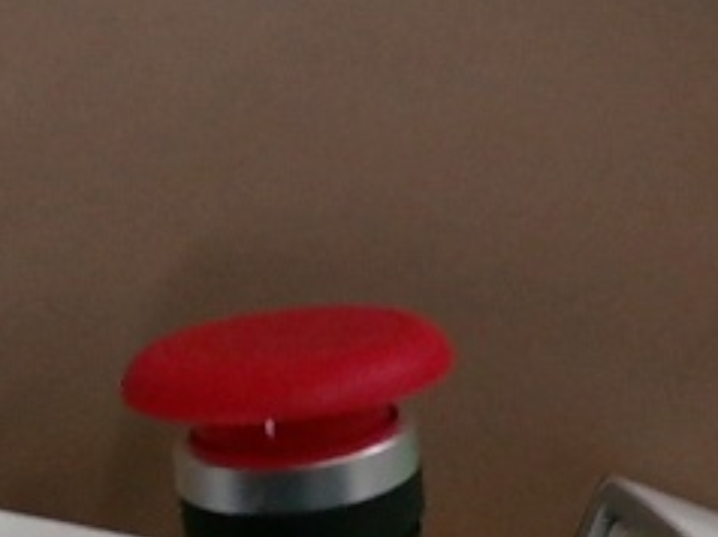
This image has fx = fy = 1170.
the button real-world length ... 3.8 cm.
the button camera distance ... 13.8 cm.
